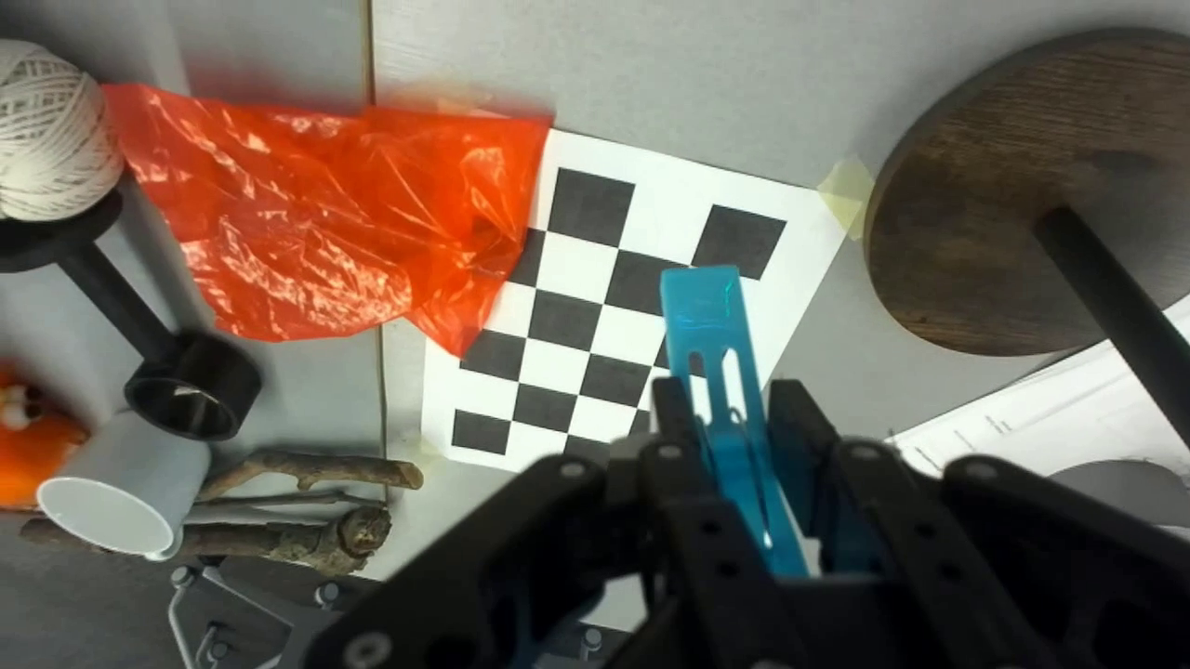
Query: Can you measure the orange-red bag at <349, 219> to the black pole at <1146, 337>? Report lengths in centimeters.
Result: 35.1 cm
